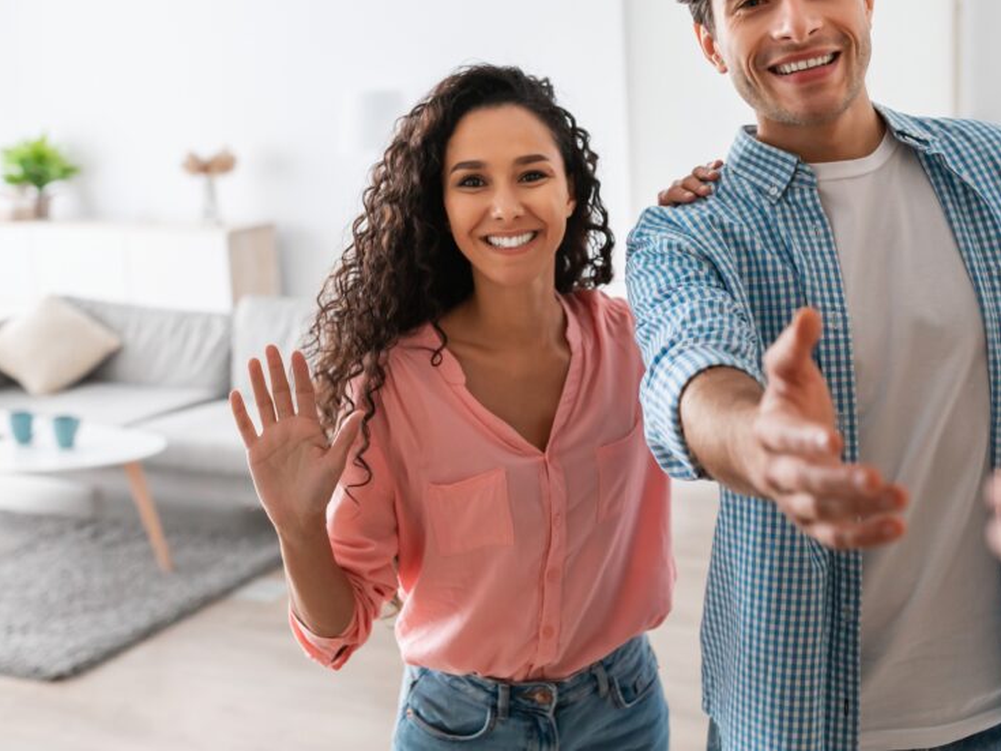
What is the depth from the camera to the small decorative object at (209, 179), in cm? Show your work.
Opposite edges: (214, 152), (213, 224)
True size across the view ≈ 33.2 cm
Size in the image = √((214 − 213)² + (224 − 152)²) = 72 px
Focal length ≈ 1200 px
Distance = focal length × true size / size in the image = 1200 × 33.2 / 72 = 553.3 cm
